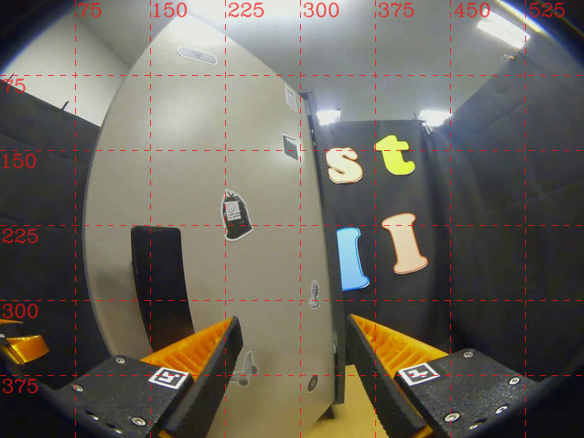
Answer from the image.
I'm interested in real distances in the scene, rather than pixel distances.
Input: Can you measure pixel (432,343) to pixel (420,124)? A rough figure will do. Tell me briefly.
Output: Estimated: 143 cm.
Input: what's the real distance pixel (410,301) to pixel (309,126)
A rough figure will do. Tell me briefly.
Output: Straight line: 85 cm.
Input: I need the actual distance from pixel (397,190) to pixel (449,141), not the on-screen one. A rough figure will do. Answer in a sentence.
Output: They're about 45 cm apart.
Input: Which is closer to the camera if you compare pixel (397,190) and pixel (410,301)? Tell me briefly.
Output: Pixel (410,301), by the look of it.
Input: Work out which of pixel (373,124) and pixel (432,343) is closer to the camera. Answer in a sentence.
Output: That's pixel (432,343).
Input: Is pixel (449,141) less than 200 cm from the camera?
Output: Yes
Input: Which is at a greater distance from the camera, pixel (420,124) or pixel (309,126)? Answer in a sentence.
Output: The farther one is pixel (420,124).
